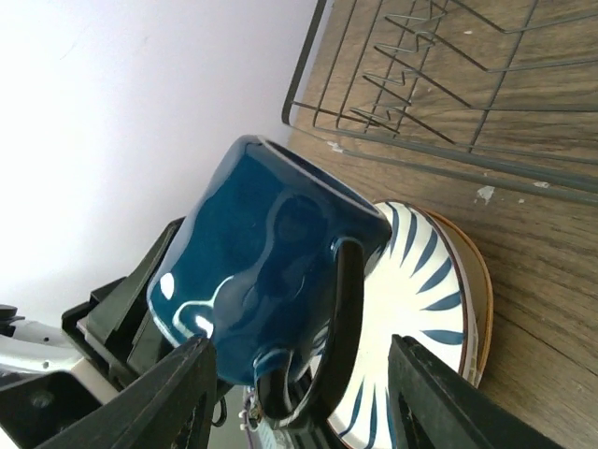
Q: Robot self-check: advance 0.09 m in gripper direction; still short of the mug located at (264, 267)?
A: No
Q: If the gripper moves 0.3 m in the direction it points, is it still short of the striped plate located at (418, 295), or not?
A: No
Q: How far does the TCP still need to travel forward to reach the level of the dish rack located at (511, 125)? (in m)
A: Around 0.213 m
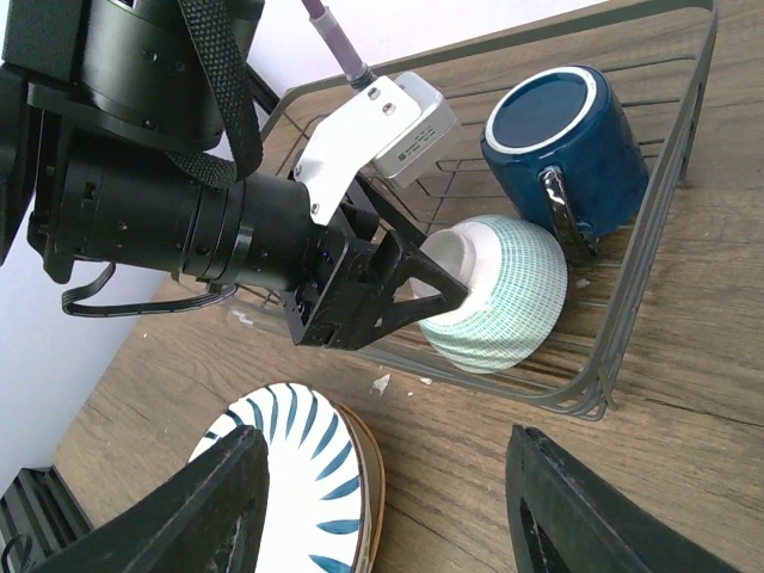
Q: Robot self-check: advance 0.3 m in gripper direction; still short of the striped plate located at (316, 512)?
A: No
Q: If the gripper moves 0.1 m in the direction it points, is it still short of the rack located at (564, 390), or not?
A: No
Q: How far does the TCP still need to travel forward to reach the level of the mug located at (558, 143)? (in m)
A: Around 0.207 m
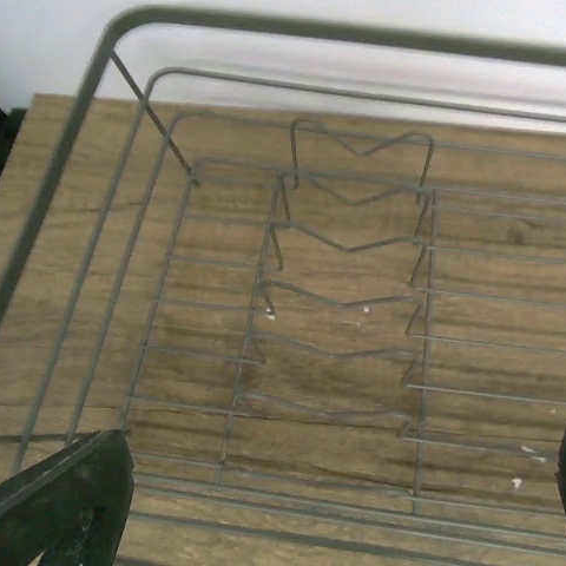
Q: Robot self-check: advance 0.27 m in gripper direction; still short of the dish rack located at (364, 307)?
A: No
